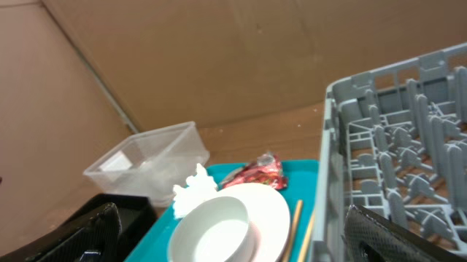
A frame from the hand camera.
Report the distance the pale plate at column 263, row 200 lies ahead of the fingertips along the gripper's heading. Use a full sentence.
The gripper's remaining advance to be level with the pale plate is 21.9cm.
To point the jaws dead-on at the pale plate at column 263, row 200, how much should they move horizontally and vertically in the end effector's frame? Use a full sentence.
To center the pale plate at column 263, row 200 on the tool axis, the gripper moves 4.9cm right and 18.3cm down.
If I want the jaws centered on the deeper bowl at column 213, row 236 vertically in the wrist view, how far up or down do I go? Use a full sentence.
The gripper's vertical error to the deeper bowl, expressed in its own frame, is 22.5cm down.
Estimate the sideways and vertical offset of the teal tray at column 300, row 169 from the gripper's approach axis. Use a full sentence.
The in-plane displacement from the gripper axis to the teal tray at column 300, row 169 amounts to 11.8cm right and 16.2cm down.
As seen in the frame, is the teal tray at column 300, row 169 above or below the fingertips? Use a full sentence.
In the frame, the teal tray at column 300, row 169 is above the fingertips.
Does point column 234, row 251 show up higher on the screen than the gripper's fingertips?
No.
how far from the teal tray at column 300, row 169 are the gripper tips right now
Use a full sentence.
The straight-line distance between the gripper tips and the teal tray is 33.8cm.
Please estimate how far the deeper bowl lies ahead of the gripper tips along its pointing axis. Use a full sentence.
Ignoring sideways offset, the deeper bowl is ahead of the fingertips along the gripper's axis by 18.7cm.
